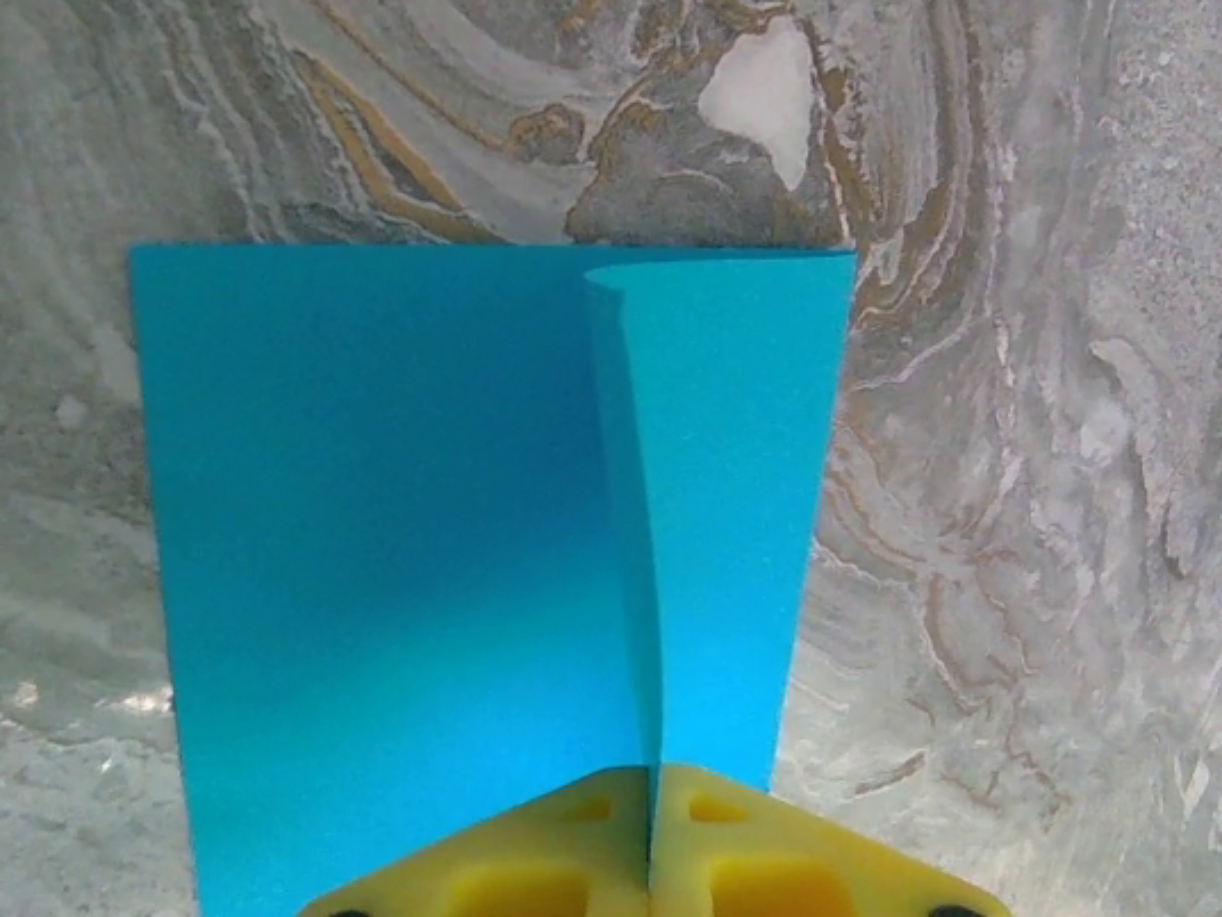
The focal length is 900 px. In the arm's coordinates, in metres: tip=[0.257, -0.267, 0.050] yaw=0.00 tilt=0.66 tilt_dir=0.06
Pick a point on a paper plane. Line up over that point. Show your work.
Paper plane: at (390, 544)
Spot straight below the gripper: (492, 671)
Gap right in the picture ≈ -0.011 m
Gap up in the picture ≈ 0.022 m
Picture right, in the arm's axes = (cos(yaw), sin(yaw)) = (cos(0.00), sin(0.00)) = (1.000, 0.000)
Picture up, in the arm's axes = (-sin(yaw), cos(yaw)) = (0.000, 1.000)
Move = gap right * picture right + gap up * picture up = -0.011 * (1.000, 0.000) + 0.022 * (0.000, 1.000) = (-0.011, 0.022) m
Target = tip + move = (0.257, -0.267) + (-0.011, 0.022) = (0.246, -0.245) m
Distance to move = sqrt((-0.011)^2 + 0.022^2) = 0.025 m
Lined up before the move (within 0.02 m)? 0.025 >= 0.02, so no
